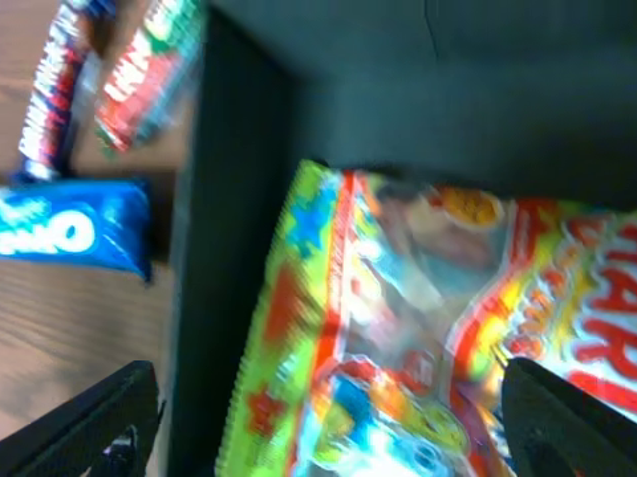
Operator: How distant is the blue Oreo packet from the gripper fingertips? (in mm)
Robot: Approx. 196 mm
